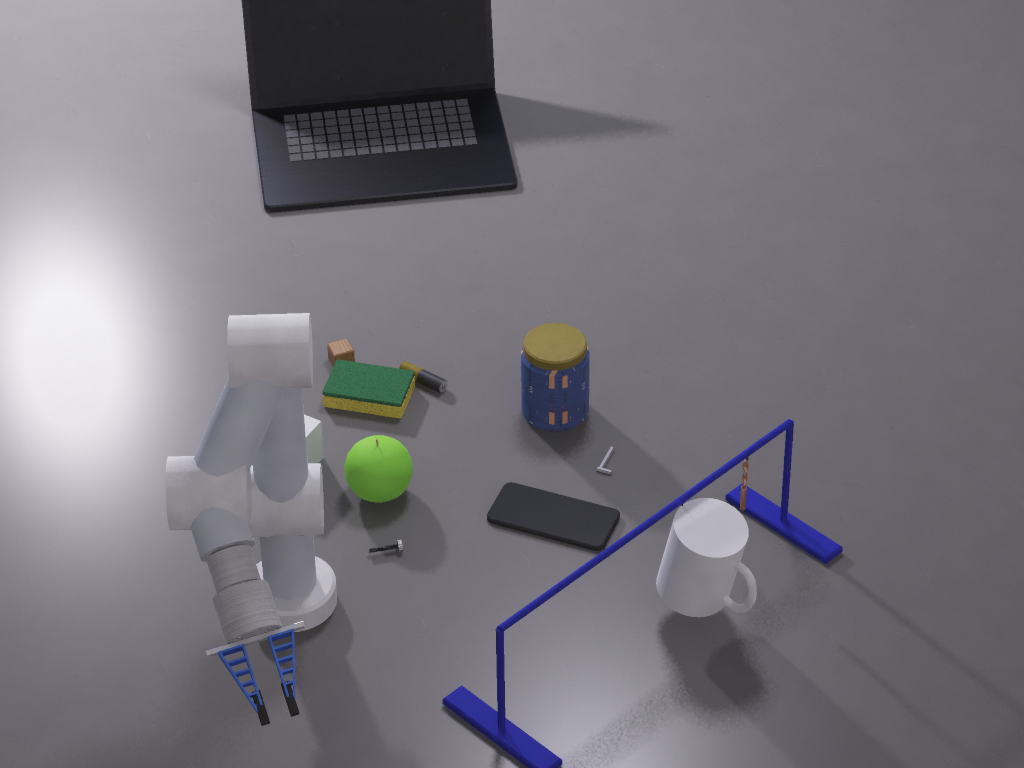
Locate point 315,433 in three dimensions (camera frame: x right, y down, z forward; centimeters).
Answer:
(-24.1, 6.1, 357.1)

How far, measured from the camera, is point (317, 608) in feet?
11.05

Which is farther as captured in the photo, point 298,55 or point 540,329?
point 298,55

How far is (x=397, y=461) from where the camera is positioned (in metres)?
3.51

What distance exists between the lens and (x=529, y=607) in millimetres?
3168

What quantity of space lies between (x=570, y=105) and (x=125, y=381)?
833 millimetres

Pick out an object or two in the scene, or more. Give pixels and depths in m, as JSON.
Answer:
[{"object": "jar", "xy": [555, 377], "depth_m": 3.578}, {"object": "laptop", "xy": [374, 101], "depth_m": 4.170}]

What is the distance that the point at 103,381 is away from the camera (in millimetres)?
3727

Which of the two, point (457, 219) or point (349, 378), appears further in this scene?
point (457, 219)

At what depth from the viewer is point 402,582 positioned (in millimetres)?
3444

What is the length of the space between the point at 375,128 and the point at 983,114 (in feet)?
2.84

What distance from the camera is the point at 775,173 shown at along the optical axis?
4048 mm

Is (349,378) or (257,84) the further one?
(257,84)

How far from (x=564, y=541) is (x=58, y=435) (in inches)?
26.08

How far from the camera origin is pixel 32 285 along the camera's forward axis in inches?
152.68

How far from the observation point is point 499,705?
3.22 meters

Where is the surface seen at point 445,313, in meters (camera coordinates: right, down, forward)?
(-0.087, -0.092, 3.824)

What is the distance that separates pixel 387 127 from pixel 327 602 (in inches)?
37.91
